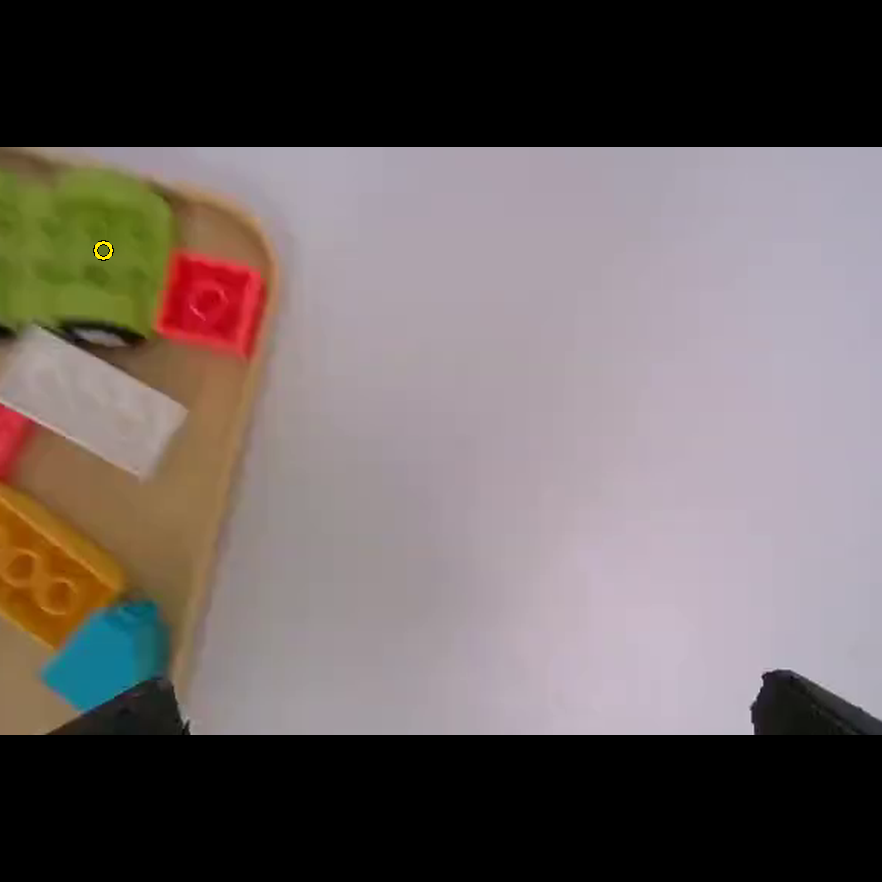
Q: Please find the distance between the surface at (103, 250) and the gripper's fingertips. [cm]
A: About 22.2 cm
